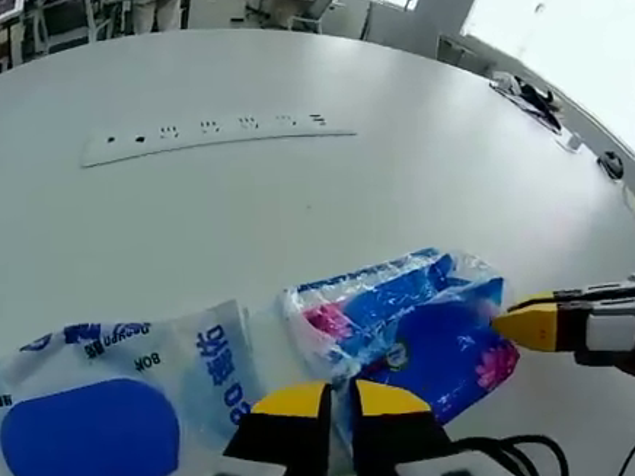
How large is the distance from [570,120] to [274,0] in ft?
10.40

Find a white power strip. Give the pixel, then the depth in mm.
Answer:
[216, 134], 278 mm

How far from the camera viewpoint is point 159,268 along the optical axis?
16.9cm

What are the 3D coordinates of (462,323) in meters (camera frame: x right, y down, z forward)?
(0.090, 0.054, 0.172)

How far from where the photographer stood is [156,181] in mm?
219

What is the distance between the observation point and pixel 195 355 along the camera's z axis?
128 mm

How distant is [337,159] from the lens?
0.29m

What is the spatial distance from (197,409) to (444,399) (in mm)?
130

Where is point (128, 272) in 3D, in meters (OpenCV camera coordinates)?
(-0.115, 0.020, 0.161)

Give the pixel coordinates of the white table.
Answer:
[158,221]

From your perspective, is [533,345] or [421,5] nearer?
[533,345]

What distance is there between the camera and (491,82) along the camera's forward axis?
1.14 metres

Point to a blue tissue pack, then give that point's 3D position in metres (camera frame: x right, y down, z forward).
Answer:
(420,332), at (0.057, 0.053, 0.160)

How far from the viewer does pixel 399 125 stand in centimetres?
38.9

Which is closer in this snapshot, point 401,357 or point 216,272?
point 401,357

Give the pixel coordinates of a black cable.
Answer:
[507, 454]

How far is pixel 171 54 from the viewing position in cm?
44.3

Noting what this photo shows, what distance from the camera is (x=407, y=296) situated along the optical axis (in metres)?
0.19

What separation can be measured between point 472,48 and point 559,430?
276.9 centimetres

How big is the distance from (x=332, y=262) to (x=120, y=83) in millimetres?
405

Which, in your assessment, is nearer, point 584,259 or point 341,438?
point 341,438
